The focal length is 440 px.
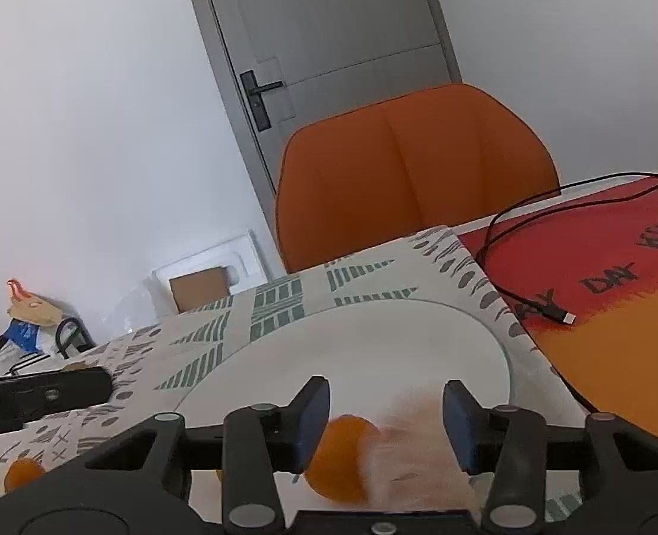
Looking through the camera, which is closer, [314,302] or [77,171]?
[314,302]

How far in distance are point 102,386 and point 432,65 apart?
5.507 feet

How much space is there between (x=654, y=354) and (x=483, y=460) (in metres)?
0.207

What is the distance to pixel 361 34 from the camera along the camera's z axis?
4.950 ft

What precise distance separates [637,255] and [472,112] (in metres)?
0.482

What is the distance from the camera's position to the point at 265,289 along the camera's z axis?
1.706ft

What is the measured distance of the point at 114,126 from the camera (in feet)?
5.178

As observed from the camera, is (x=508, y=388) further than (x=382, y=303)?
No

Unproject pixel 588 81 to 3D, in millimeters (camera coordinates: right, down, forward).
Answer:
(563, -425, 806)

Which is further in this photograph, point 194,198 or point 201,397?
point 194,198

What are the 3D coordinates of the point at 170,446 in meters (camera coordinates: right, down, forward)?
(-0.031, 0.034, 0.077)

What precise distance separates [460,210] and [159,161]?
4.294 ft

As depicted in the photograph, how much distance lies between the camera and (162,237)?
1734 millimetres

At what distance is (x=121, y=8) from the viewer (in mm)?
1416

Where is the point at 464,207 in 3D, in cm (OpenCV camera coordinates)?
(23.2, -10.6, 73.7)

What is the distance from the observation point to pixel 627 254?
323 mm

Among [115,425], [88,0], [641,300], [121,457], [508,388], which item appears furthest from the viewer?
[88,0]

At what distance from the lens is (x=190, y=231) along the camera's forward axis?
1732mm

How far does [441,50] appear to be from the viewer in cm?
153.5

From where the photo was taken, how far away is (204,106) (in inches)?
62.09

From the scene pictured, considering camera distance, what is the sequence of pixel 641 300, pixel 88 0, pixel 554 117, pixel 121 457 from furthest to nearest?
pixel 88 0, pixel 554 117, pixel 641 300, pixel 121 457

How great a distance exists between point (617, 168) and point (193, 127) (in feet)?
4.695

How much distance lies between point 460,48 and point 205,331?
1.469 metres
